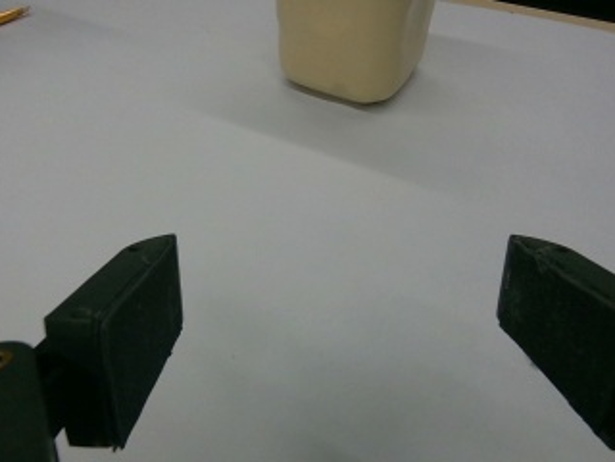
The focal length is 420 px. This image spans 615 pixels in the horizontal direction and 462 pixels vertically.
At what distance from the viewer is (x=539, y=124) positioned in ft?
0.856

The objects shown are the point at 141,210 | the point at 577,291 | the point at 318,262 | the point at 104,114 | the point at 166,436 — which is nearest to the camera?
the point at 577,291

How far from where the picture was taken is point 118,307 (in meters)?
0.068

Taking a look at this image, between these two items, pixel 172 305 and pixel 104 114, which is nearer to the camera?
pixel 172 305

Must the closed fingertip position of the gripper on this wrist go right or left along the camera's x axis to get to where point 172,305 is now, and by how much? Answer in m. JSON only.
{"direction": "left", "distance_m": 0.037}

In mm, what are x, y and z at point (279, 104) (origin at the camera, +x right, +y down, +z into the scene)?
(-18, -82, 273)

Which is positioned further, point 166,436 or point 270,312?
point 270,312

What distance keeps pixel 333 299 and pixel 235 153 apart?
0.110m

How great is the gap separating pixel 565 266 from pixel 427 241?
11.7 centimetres

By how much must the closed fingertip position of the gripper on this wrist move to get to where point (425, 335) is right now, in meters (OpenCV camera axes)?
(0.039, 0.035, 0.054)

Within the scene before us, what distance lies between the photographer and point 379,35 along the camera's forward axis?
0.230 meters

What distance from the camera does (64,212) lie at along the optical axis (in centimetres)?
20.8

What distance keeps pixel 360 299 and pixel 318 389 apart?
0.139 feet

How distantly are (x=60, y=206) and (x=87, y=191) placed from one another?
15mm

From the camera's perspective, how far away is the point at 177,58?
313mm

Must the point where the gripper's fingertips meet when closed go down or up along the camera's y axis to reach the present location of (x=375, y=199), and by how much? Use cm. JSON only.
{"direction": "up", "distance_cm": 2.3}

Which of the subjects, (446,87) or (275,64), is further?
(275,64)

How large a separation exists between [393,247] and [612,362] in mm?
128

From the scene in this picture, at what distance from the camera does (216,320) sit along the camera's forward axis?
0.556ft

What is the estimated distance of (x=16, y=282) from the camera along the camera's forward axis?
180mm

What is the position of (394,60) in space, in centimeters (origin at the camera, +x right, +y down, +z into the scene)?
(5.1, -10.0, 24.5)

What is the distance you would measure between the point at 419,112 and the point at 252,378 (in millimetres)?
196

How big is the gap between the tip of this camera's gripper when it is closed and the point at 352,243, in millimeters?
85

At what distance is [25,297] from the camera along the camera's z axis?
175 millimetres

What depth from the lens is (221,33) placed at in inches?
13.45

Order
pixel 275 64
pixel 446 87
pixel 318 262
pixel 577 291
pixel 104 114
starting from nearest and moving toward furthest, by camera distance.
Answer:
pixel 577 291
pixel 318 262
pixel 104 114
pixel 446 87
pixel 275 64

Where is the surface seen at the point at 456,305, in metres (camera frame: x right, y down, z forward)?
(0.062, 0.031, 0.175)
